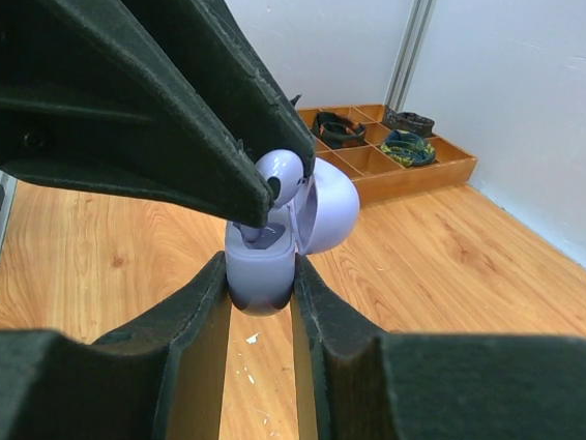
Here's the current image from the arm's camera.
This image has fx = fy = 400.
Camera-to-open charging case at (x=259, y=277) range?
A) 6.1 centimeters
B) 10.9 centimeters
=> B
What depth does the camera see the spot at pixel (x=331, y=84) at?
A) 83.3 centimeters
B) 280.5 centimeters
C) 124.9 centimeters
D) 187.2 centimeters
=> A
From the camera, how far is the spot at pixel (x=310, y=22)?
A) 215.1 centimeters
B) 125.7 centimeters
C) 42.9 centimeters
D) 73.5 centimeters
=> D
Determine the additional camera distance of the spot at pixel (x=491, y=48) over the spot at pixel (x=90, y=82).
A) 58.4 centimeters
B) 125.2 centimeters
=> A
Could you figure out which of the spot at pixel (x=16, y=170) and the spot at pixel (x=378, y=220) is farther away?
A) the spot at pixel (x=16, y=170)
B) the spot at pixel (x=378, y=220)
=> B
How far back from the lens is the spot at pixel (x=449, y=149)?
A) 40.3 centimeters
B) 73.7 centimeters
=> B
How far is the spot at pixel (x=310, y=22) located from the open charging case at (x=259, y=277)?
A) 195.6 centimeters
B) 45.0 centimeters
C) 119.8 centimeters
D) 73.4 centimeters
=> D
